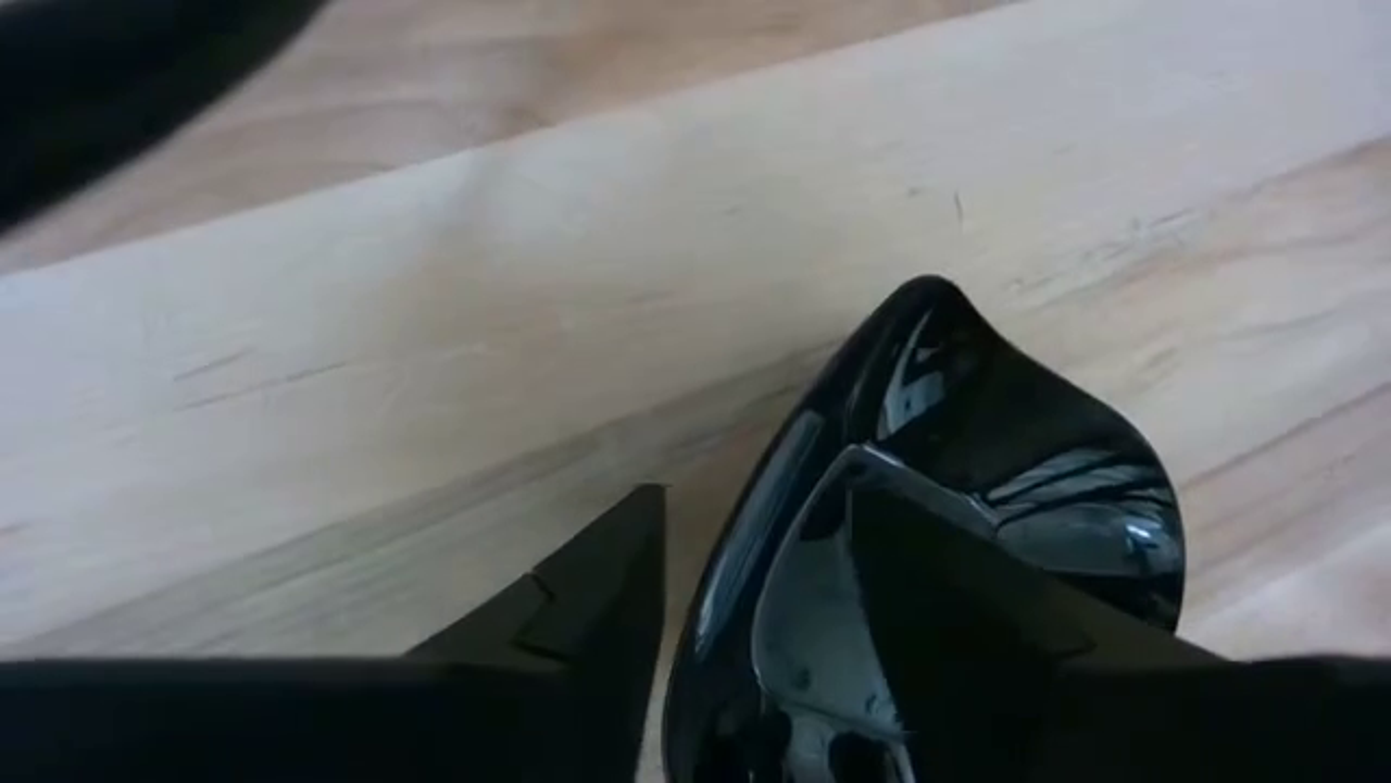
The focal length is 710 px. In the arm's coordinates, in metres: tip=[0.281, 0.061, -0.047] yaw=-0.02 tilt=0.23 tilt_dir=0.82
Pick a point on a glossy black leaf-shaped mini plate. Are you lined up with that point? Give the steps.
Glossy black leaf-shaped mini plate: pixel (957, 438)
Where the gripper would land: (765, 521)
Error right in the picture: about 0.025 m
Error up in the picture: about 0.015 m
Picture right, in the arm's axes = (cos(yaw), sin(yaw)) = (cos(-0.02), sin(-0.02)) = (1.000, -0.020)
Picture up, in the arm's axes = (-sin(yaw), cos(yaw)) = (0.020, 1.000)
Move = error right * picture right + error up * picture up = 0.025 * (1.000, -0.020) + 0.015 * (0.020, 1.000) = (0.025, 0.014) m
Target = tip + move = (0.281, 0.061) + (0.025, 0.014) = (0.306, 0.075) m
Distance to move = sqrt(0.025^2 + 0.014^2) = 0.029 m
Lined up (within 0.02 m)? 0.029 >= 0.02, so no
